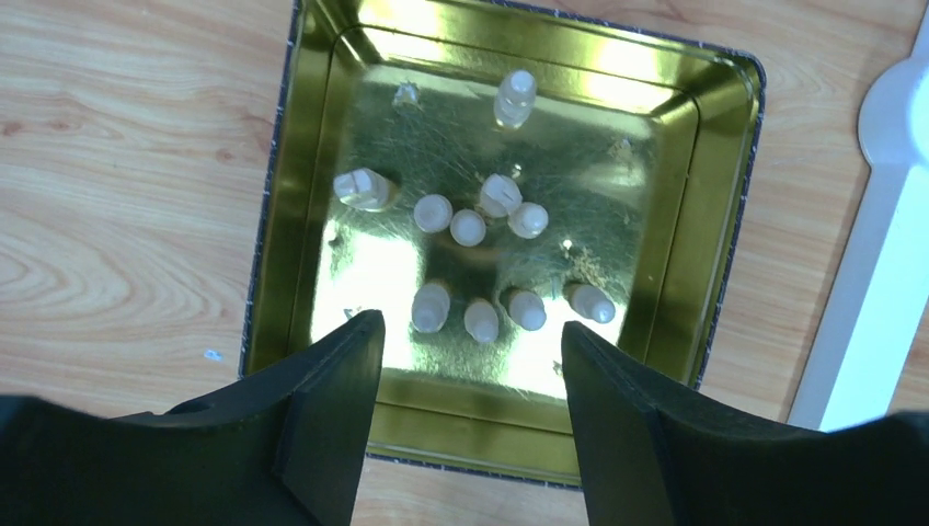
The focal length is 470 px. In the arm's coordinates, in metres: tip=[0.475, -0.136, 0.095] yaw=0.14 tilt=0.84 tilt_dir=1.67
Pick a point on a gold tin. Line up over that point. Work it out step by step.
Gold tin: at (657, 274)
Going straight down, the gripper lands at: (466, 300)
Offset right in the picture ≈ 0.091 m
Offset up in the picture ≈ 0.013 m
Picture right, in the arm's axes = (cos(yaw), sin(yaw)) = (cos(0.14), sin(0.14)) = (0.990, 0.140)
Picture up, in the arm's axes = (-sin(yaw), cos(yaw)) = (-0.140, 0.990)
Move = offset right × picture right + offset up × picture up = 0.091 × (0.990, 0.140) + 0.013 × (-0.140, 0.990) = (0.088, 0.026) m
Target = tip + move = (0.475, -0.136) + (0.088, 0.026) = (0.563, -0.110) m
Length of the move = √(0.088² + 0.026²) = 0.092 m
Lined up to begin with (within 0.02 m)? 0.092 ≥ 0.02, so no
